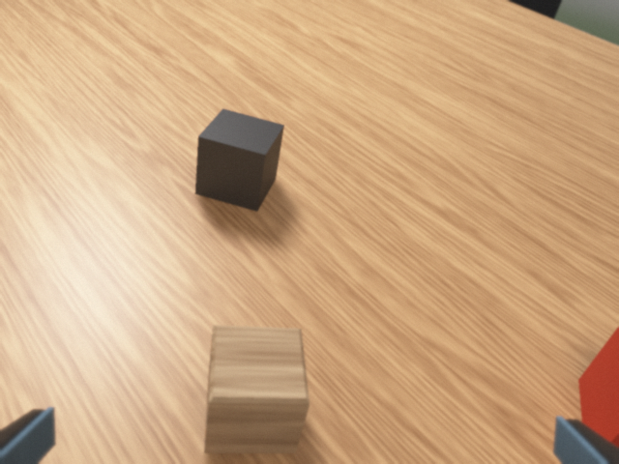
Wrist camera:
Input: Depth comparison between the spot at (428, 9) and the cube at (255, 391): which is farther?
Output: The spot at (428, 9).
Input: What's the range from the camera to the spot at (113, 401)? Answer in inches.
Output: 8.7 in.
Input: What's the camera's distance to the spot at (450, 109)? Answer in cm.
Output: 50.0 cm.
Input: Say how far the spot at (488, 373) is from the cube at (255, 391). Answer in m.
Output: 0.126 m.
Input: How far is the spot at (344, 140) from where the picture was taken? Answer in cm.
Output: 42.1 cm.
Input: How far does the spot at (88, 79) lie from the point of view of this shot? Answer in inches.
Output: 16.8 in.
